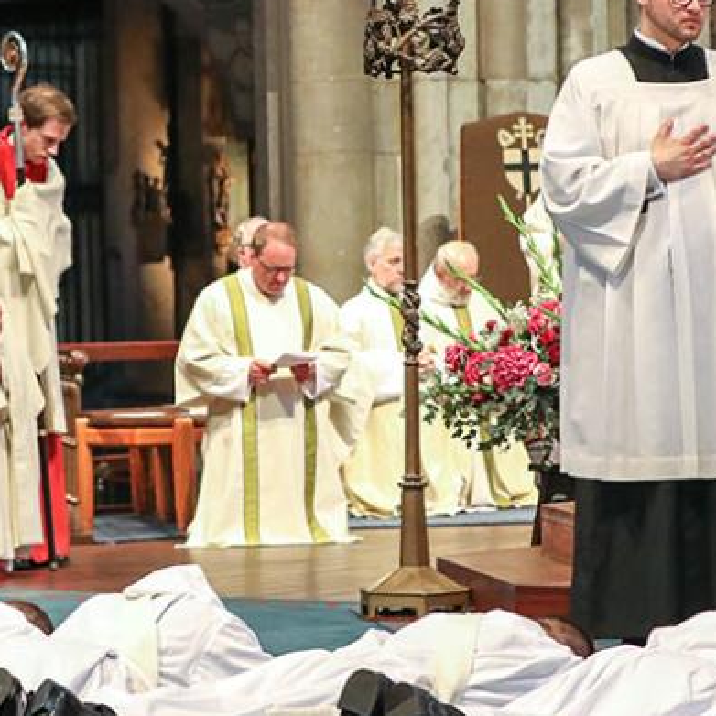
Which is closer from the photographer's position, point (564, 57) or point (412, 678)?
point (412, 678)

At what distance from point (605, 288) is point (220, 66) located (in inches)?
719

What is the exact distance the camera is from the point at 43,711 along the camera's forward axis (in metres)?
8.69

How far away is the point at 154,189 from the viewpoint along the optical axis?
33169mm

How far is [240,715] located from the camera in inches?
372

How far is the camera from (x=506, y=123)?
22.6m

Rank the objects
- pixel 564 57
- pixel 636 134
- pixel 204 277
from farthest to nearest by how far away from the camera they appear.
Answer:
pixel 204 277 → pixel 564 57 → pixel 636 134

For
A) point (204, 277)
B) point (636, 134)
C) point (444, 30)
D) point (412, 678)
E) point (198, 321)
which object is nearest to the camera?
point (412, 678)

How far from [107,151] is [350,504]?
463 inches

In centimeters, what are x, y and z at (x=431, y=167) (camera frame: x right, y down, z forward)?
(36, -92, 2322)

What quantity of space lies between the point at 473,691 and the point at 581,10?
14902 millimetres

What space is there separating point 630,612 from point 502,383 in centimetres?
329

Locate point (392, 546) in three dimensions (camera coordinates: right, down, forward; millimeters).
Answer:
(141, 763, 19335)

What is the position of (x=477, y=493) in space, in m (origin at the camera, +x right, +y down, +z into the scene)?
(0.55, 0.62, 21.99)

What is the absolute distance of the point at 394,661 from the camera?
9.03 metres

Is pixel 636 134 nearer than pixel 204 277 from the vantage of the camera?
Yes

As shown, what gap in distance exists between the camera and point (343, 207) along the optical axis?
75.5 ft

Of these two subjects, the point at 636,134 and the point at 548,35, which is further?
the point at 548,35

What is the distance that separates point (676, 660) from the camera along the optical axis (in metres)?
8.77

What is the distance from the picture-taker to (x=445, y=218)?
2333 centimetres

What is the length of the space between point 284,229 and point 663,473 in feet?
27.9

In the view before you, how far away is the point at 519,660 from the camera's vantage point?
908cm

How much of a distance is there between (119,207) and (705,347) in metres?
21.9
